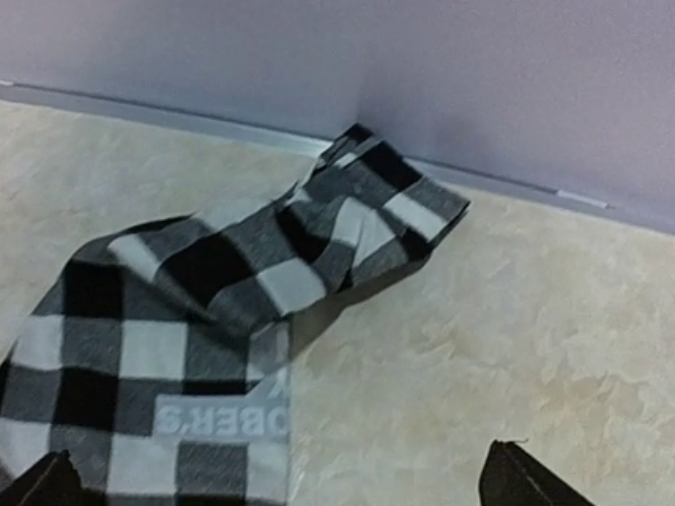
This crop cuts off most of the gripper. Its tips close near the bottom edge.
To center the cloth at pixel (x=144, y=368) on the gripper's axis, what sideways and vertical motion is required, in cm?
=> left by 7.7, down by 12.5
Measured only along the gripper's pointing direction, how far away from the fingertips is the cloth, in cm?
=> 17.2
